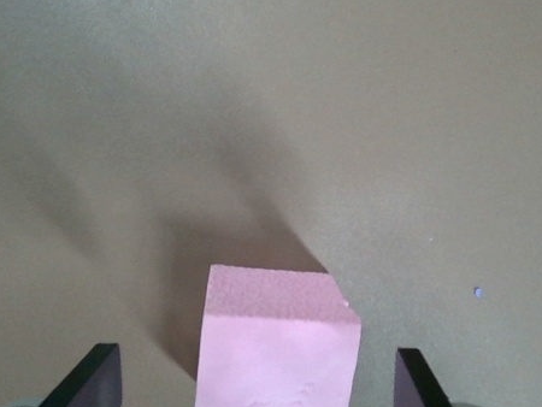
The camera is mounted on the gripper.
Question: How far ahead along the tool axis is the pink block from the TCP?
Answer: about 1.2 cm

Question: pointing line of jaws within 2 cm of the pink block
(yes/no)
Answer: yes

